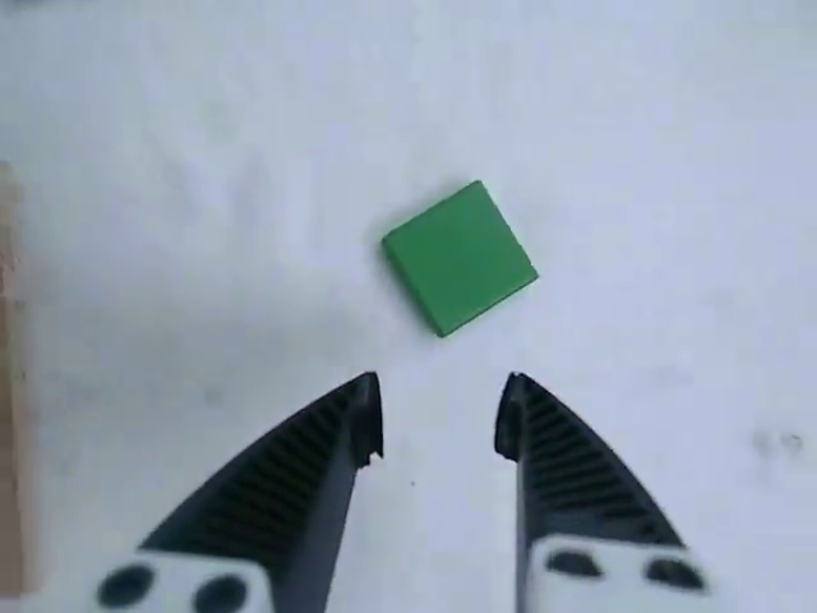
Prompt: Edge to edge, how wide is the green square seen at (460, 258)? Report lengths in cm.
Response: ~3.6 cm.

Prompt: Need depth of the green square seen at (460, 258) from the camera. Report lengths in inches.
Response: ~6.8 in.

